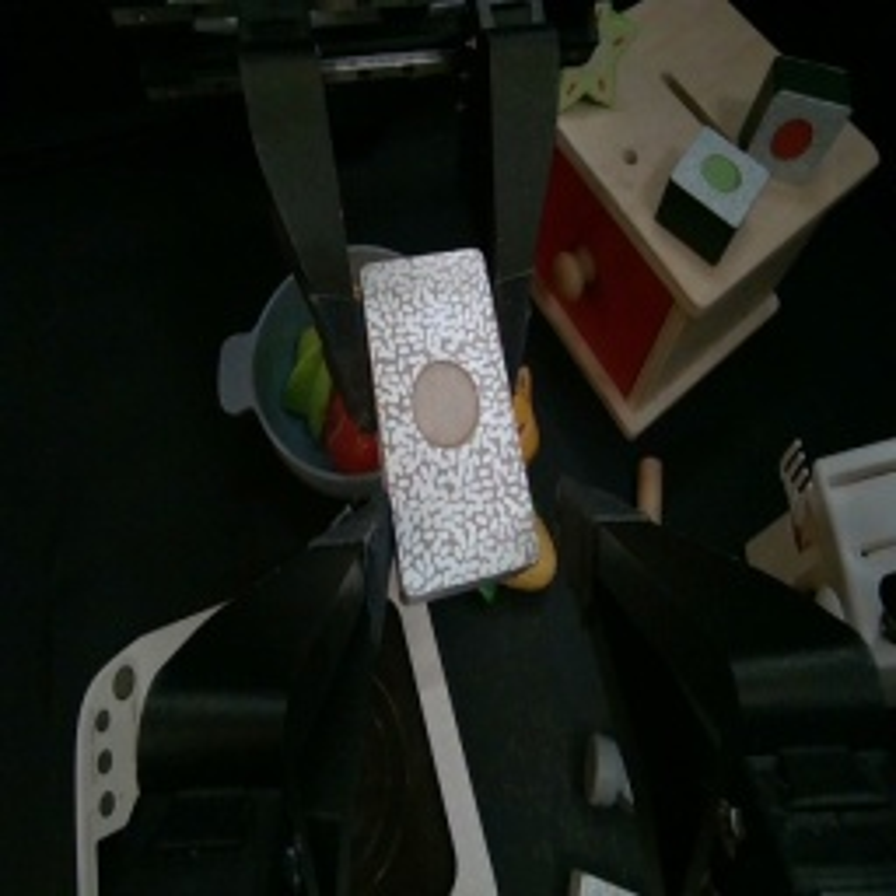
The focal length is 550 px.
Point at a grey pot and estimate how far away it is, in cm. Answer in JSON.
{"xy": [302, 369], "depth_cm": 32.6}
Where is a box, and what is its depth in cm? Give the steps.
Pixel: (449, 407)
Edges: (379, 434), (507, 413)
Apparent size = √((507 - 379)² + (434 - 413)²) = 130 px
Physical size ≈ 3.6 cm
Depth = focal length × physical size / apparent size = 550 × 3.6 / 130 = 15.2 cm
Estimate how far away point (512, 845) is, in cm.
27.5
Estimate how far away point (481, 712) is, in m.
0.30
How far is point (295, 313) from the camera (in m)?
0.35
